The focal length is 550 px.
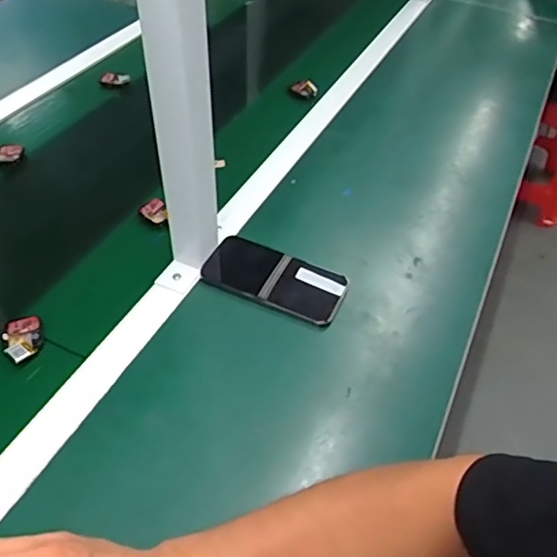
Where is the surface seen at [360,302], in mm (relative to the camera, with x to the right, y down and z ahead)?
(89, 27, 606)

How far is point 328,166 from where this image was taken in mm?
760

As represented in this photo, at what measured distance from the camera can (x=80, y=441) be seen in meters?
0.487

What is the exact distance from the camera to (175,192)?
0.557m

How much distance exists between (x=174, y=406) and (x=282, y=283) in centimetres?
18.0

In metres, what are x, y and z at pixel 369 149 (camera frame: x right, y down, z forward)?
(0.131, -0.186, 0.801)

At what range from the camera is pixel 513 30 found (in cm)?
105.0

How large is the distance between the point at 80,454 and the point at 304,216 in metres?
0.366

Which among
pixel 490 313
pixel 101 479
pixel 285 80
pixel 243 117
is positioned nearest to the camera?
pixel 101 479

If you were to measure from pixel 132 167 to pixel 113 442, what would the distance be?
0.527m

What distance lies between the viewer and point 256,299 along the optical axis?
600 millimetres

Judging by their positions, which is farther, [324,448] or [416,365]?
[416,365]

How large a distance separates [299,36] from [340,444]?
3.814 ft

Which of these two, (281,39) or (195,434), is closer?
(195,434)

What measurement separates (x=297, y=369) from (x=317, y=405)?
0.138 feet

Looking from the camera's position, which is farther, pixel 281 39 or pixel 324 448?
pixel 281 39

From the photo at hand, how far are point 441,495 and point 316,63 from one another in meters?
1.230

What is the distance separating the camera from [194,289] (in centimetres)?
60.9

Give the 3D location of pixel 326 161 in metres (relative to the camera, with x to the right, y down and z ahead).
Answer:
(0.066, -0.162, 0.769)

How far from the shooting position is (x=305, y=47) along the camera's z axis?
139.6 centimetres

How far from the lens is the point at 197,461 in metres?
0.489

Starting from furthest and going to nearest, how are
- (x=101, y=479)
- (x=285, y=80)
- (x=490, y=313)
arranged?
(x=285, y=80) > (x=490, y=313) > (x=101, y=479)

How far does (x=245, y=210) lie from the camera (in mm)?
1282
